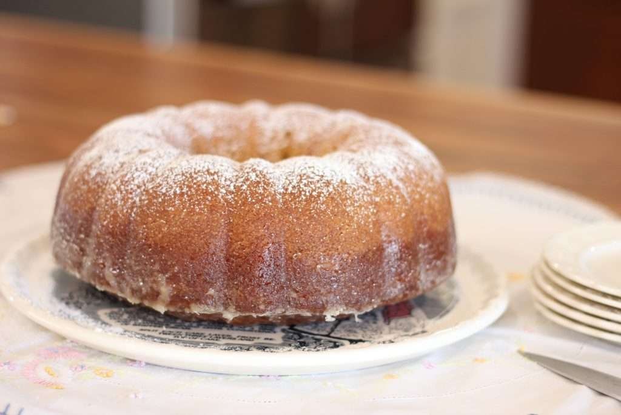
What is the length of the golden brown cake crust at its widest or tallest, whichever is longer in m? Leave out the unit.
0.245
How far back from the lens is the golden brown cake crust in m? Leave out the unit.
0.787
